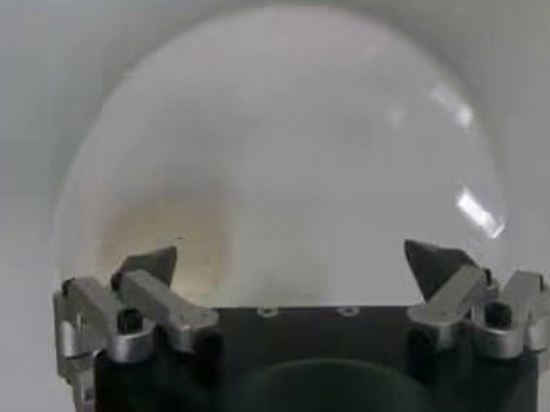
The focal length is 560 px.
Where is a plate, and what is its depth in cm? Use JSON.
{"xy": [282, 111], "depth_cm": 38.2}
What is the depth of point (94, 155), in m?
0.348
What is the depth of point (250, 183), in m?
0.378
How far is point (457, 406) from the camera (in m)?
0.131
